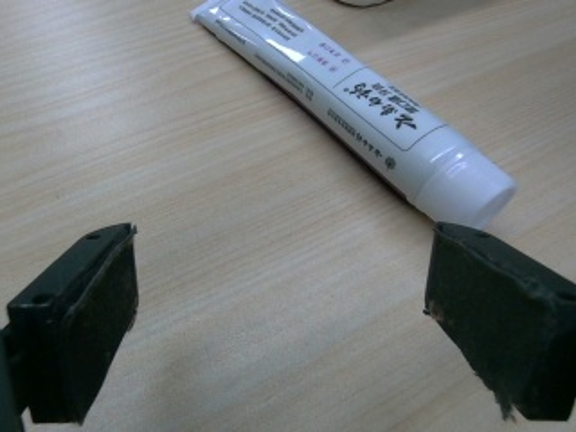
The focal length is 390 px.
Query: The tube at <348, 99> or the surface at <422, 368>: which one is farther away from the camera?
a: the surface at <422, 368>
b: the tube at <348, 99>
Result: b
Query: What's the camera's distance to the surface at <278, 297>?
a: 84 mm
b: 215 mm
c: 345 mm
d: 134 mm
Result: d
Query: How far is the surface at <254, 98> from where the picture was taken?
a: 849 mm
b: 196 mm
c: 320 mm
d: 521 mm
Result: b
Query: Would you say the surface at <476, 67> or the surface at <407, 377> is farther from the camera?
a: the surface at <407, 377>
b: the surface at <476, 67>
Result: b
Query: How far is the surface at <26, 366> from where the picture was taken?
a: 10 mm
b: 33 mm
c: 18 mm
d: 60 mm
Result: d
